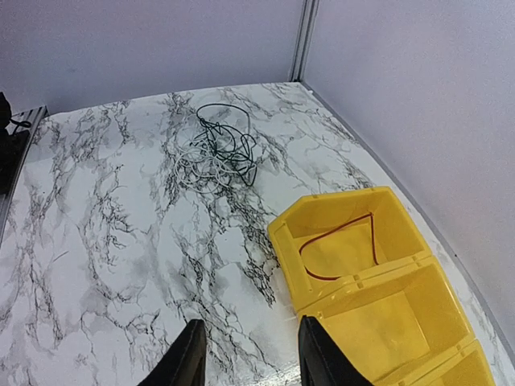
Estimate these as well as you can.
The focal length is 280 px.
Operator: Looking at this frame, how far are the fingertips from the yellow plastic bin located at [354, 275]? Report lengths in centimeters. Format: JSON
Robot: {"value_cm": 20.2}
